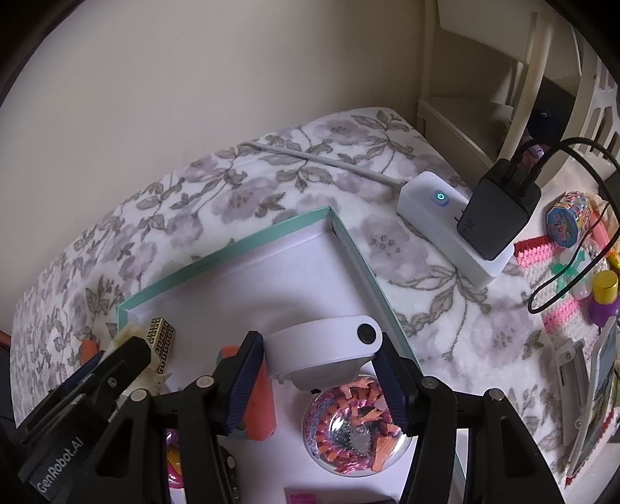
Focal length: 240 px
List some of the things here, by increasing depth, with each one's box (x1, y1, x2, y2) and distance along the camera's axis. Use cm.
black power adapter: [456, 159, 541, 261]; 11.2 cm
floral tablecloth: [10, 108, 567, 480]; 15.4 cm
small patterned box: [147, 317, 175, 374]; 16.6 cm

